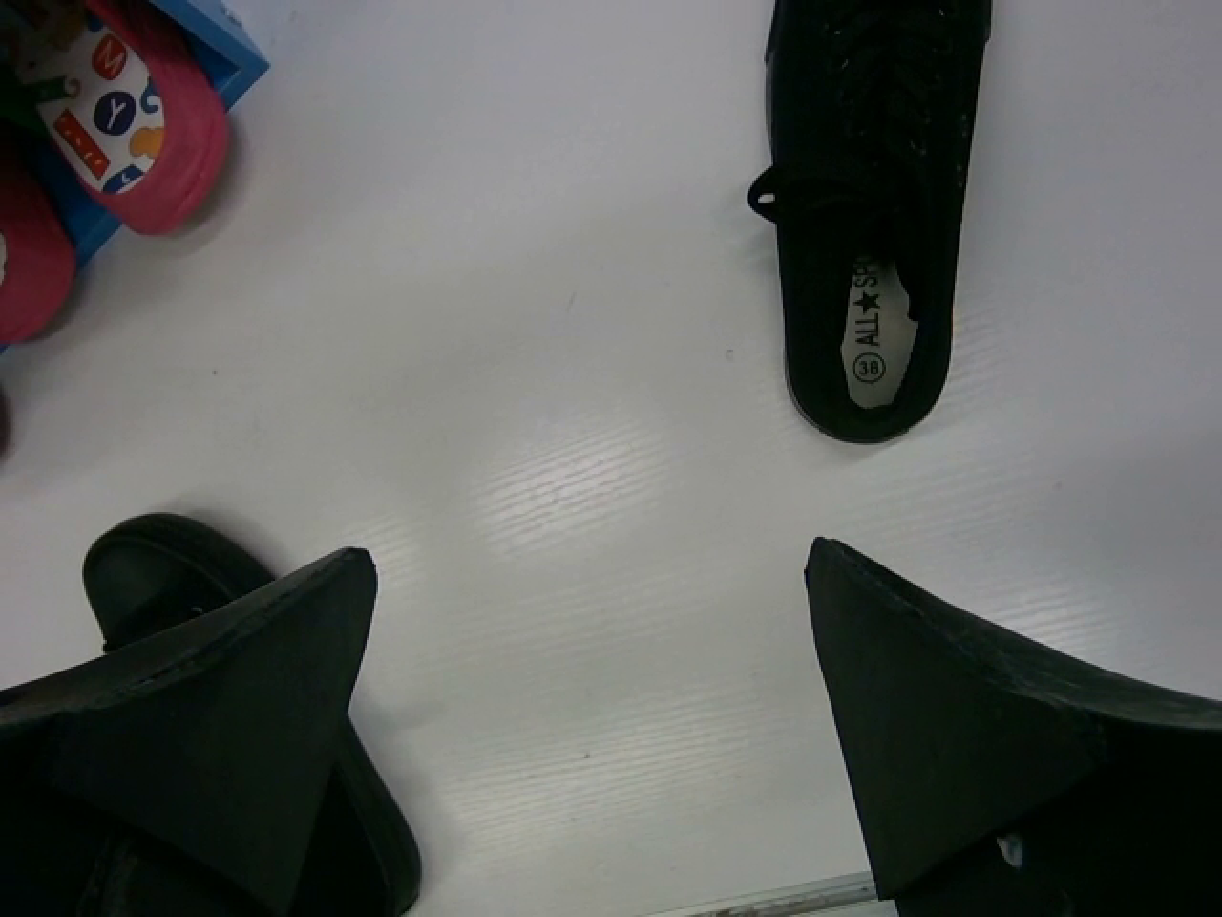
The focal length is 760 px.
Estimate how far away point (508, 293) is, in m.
0.38
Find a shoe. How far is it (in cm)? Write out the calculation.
Location: (871, 77)
Edge pixels: (748, 200), (959, 226)
Apparent size = sqrt((959 - 748)^2 + (226 - 200)^2) = 213 px
Physical size: about 7.9 cm
Distance from the camera = focal length * physical size / apparent size = 760 * 7.9 / 213 = 28.2 cm
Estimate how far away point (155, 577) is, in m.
0.37
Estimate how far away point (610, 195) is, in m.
0.37
